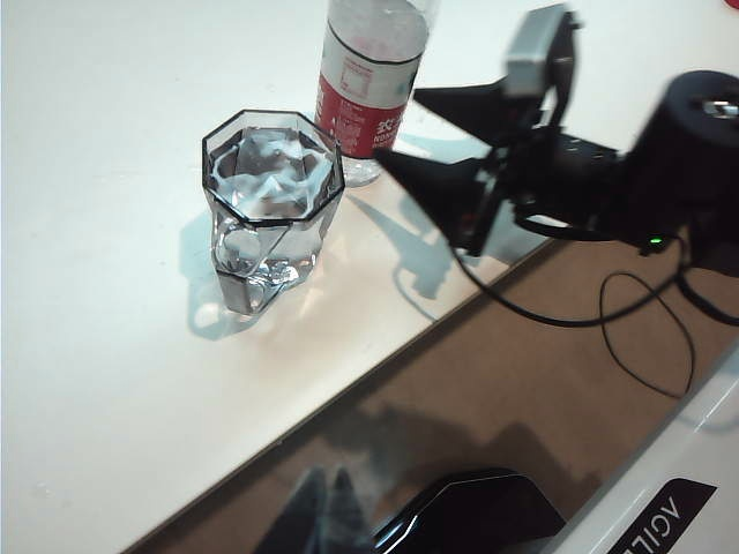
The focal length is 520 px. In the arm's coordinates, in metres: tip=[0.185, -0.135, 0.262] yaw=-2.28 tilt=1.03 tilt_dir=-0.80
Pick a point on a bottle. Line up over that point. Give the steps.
Bottle: at (375, 39)
Spot straight below the gripper: (296, 550)
Error right in the image: about 0.017 m
Error up in the image: about 0.258 m
Image right, in the arm's axes = (cos(yaw), sin(yaw)) = (cos(-2.28), sin(-2.28)) = (-0.651, -0.759)
Image up, in the arm's axes = (-sin(yaw), cos(yaw)) = (0.759, -0.651)
Move = error right * image right + error up * image up = 0.017 * (-0.651, -0.759) + 0.258 * (0.759, -0.651) = (0.185, -0.181) m
Goal = tip + move = (0.185, -0.135) + (0.185, -0.181) = (0.370, -0.316) m
Distance to move = sqrt(0.185^2 + (-0.181)^2) = 0.259 m
Lined up to begin with (within 0.02 m)? 0.259 >= 0.02, so no
